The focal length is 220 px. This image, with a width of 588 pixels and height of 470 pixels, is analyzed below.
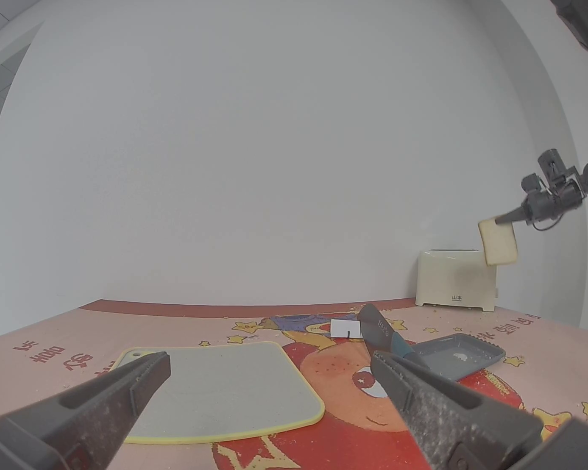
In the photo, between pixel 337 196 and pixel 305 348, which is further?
pixel 337 196

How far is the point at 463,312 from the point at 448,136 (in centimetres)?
64.4

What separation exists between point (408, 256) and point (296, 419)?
2.099 feet

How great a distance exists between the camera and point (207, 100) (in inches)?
23.62

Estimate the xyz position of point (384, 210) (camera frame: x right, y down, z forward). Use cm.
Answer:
(28.5, -7.8, 68.1)

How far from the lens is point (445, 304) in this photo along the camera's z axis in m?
0.541

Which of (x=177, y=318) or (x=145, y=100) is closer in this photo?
(x=177, y=318)

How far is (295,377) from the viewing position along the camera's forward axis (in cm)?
25.2

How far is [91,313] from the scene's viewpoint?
0.394 meters

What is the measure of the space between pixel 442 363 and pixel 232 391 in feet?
0.979

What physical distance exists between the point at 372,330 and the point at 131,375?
34.9cm

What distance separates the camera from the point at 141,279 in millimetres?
550

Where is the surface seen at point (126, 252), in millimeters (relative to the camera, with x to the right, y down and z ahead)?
(-497, 46, 546)

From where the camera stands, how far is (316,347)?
13.79 inches

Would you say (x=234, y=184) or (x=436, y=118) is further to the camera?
(x=436, y=118)

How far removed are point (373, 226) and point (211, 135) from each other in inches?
22.14

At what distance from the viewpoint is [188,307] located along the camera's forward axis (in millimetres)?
538

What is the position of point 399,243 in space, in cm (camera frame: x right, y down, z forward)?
(34.1, 2.2, 68.5)

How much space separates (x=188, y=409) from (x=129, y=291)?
534mm

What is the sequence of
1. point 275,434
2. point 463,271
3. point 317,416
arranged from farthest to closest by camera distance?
1. point 463,271
2. point 317,416
3. point 275,434

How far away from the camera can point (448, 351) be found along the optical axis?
0.986 ft

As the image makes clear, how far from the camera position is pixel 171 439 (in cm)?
12.6

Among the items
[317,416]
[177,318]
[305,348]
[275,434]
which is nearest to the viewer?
[275,434]
